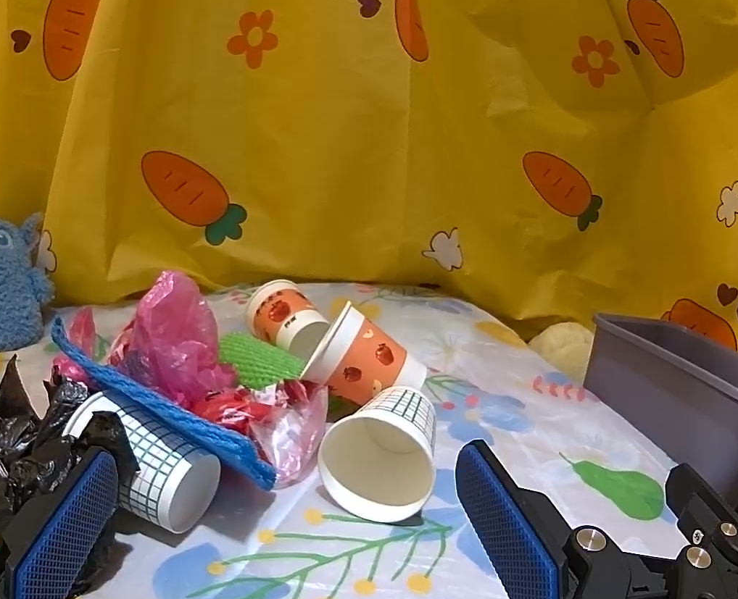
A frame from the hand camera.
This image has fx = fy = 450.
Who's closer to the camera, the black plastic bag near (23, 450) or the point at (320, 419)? black plastic bag near (23, 450)
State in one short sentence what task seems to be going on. A robot seems to be clearing up a pile of used cups and plastic bags.
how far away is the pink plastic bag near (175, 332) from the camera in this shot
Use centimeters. 27.6
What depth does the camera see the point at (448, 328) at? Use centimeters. 50.7
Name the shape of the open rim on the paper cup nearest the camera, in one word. Round
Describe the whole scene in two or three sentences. Paper cups, crumpled pink, red and black plastic, and blue and green textured items lie in a pile on a floral-patterned cover. Black and blue gripper parts show at the bottom, with a grey bin on the right and a fuzzy blue toy at the left edge. A yellow curtain printed with carrots and flowers hangs behind everything.
